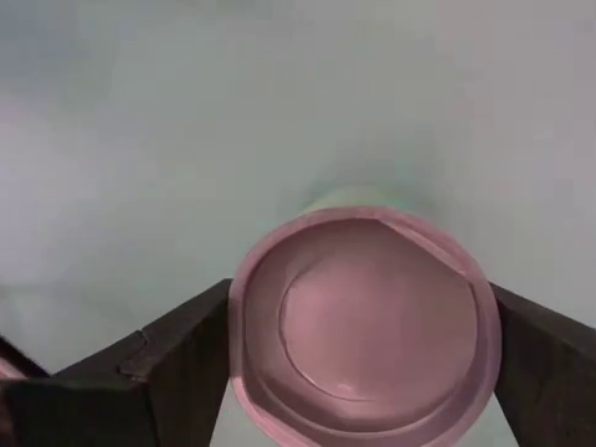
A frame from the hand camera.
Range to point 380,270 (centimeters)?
9.0
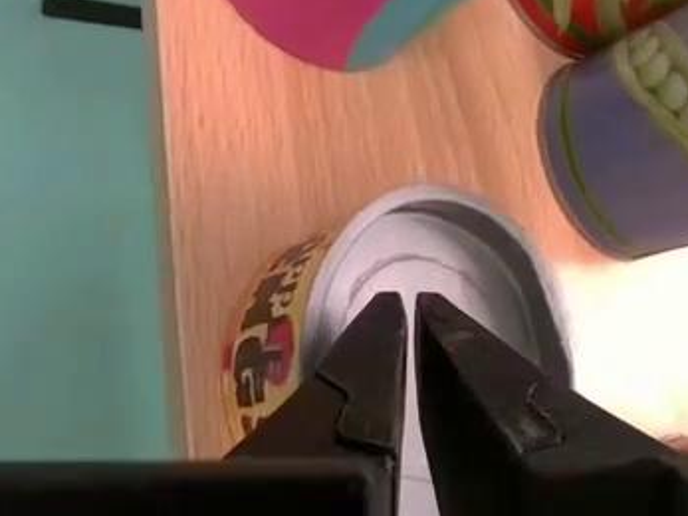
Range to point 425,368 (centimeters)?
9.4
